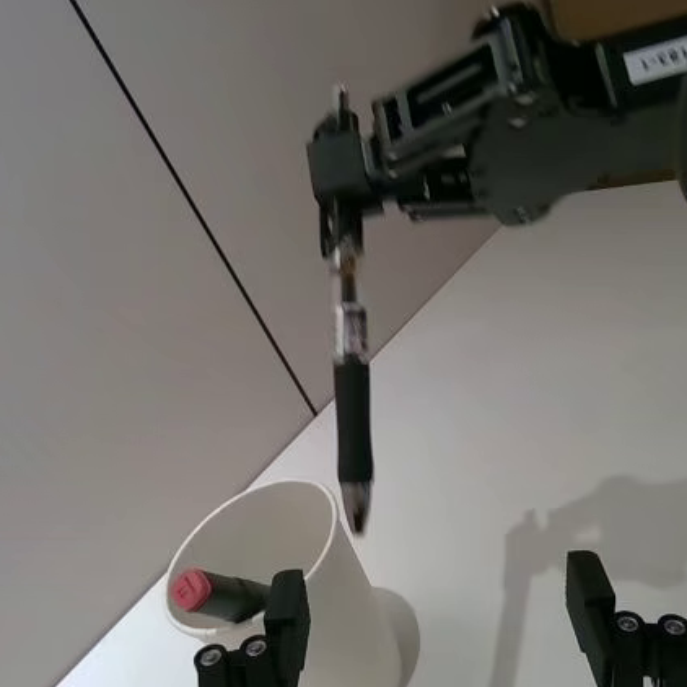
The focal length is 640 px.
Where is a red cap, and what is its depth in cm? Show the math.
Pixel: (191, 590)
Opposite edges: (177, 603), (206, 575)
Apparent span = sqrt((206 - 177)^2 + (603 - 575)^2) = 40 px
True span ≈ 1.4 cm
Distance = focal length * true span / apparent span = 640 * 1.4 / 40 = 22.4 cm
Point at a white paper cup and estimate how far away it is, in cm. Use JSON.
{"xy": [280, 525], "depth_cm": 32.2}
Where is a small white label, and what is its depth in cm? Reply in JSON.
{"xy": [650, 64], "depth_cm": 17.5}
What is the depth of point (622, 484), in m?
0.395
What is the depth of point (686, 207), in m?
0.682
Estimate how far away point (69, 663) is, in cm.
43.2
